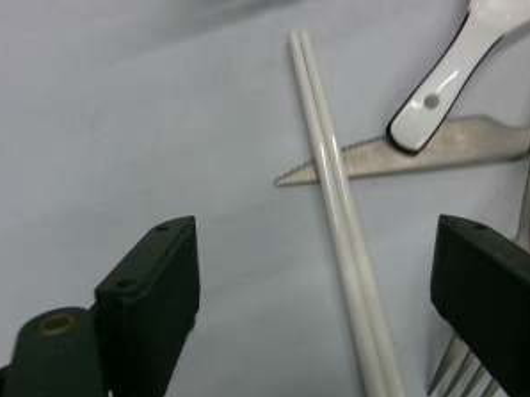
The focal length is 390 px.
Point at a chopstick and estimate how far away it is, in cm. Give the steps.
Location: (374, 344)
Edges: (332, 233), (360, 227)
Size in pixels = √((360 − 332)² + (233 − 227)²) = 29 px
Actual size ≈ 1.1 cm
Depth = focal length × actual size ÷ size in pixels = 390 × 1.1 ÷ 29 = 14.8 cm
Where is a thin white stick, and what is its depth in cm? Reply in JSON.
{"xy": [370, 369], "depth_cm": 13.9}
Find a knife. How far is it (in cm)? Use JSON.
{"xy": [473, 139], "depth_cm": 16.2}
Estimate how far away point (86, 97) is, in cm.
15.2
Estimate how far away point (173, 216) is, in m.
0.14
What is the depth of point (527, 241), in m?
0.14
